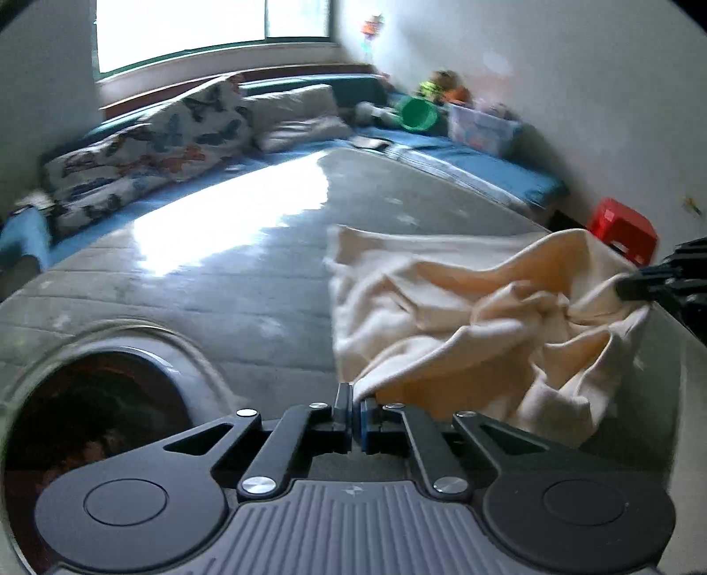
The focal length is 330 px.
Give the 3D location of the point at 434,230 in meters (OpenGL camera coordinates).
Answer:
(0.094, 0.099, -0.392)

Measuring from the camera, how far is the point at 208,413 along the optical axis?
0.675 ft

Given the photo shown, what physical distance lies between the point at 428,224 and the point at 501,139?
157.4 centimetres

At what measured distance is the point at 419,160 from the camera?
151.0 cm

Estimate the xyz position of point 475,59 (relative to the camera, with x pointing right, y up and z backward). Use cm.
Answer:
(74.6, 159.9, -153.4)

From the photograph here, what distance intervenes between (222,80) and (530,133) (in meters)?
1.779

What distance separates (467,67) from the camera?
1615mm

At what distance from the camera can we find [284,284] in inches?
12.02

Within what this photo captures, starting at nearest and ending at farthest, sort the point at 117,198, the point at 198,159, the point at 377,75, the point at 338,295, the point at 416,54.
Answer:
the point at 338,295 < the point at 117,198 < the point at 198,159 < the point at 416,54 < the point at 377,75

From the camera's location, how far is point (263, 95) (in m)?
1.542

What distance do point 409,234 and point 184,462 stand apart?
356 mm

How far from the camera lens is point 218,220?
15.57 inches

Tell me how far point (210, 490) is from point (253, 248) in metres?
0.322

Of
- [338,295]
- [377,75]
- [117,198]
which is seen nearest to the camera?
[338,295]

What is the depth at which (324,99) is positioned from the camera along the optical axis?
173.3cm

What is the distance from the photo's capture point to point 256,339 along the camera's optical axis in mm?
255

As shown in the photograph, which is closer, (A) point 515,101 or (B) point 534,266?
(B) point 534,266

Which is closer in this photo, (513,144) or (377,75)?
(513,144)

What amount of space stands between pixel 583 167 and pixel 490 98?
721 millimetres

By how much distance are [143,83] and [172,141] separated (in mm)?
926

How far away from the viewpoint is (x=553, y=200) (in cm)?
140.8

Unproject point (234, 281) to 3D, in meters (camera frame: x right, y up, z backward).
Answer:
(-0.121, 0.028, -0.306)

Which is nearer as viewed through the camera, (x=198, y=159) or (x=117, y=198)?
(x=117, y=198)
